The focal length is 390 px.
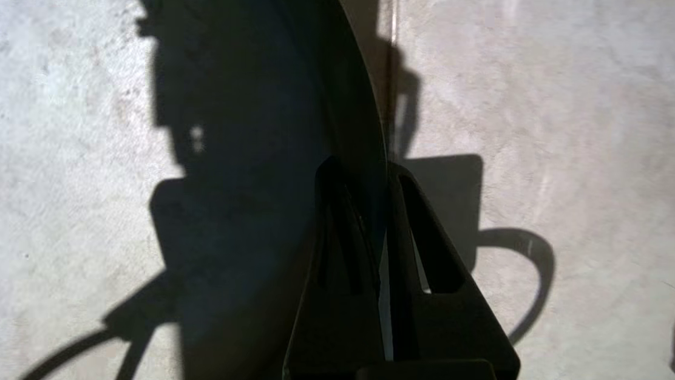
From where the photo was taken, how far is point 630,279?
17.9 centimetres

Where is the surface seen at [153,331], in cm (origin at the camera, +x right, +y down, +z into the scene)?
(-6.4, 4.9, 13.5)

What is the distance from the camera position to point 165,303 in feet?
0.436

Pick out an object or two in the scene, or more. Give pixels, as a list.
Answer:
- hoop (369, 126)

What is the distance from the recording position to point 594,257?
6.81 inches

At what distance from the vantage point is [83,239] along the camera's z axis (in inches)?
4.82

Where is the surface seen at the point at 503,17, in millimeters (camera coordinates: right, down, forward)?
(54, -57, 127)

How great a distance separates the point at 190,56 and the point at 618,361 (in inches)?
9.26

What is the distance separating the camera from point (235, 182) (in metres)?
0.124

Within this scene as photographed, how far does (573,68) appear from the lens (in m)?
0.139

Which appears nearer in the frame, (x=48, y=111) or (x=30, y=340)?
(x=48, y=111)

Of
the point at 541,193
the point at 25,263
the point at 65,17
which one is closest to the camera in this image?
the point at 65,17

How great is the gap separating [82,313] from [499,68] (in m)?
0.164

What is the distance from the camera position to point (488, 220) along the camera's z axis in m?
0.154

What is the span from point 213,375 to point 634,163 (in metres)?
0.189

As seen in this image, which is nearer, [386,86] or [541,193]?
[386,86]

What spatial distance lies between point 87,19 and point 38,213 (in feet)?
0.194

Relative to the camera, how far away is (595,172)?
15.9 centimetres
